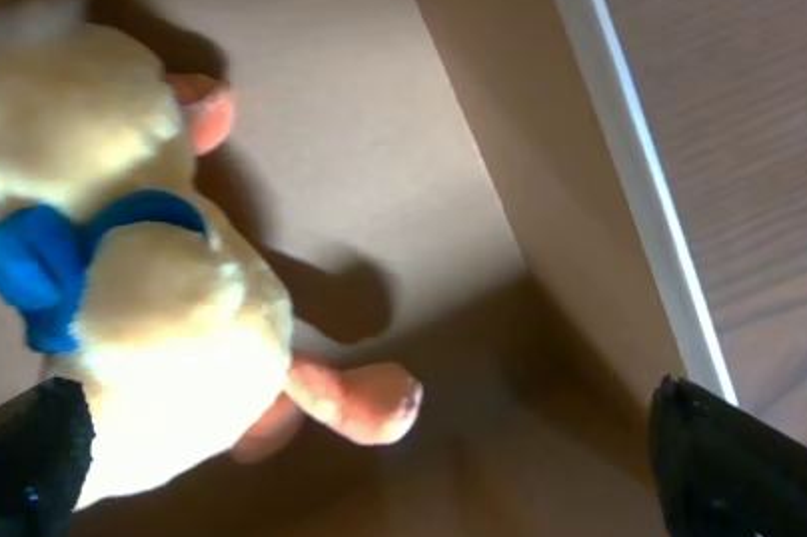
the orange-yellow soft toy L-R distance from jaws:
4.0 centimetres left.
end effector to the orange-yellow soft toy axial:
3.0 centimetres.
